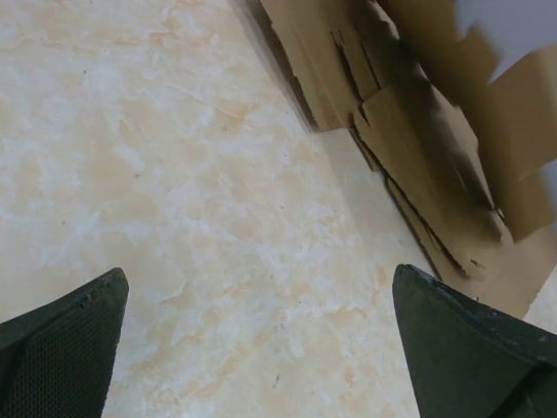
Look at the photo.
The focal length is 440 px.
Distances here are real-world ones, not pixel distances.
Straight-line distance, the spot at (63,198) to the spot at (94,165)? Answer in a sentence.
As the crow flies, the spot at (63,198) to the spot at (94,165) is 3.3 cm.

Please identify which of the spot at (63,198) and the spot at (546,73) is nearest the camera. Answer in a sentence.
Between the spot at (546,73) and the spot at (63,198), the nearer to the camera turns out to be the spot at (63,198).

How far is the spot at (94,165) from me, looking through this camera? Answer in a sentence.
The camera is separated from the spot at (94,165) by 29.7 cm.

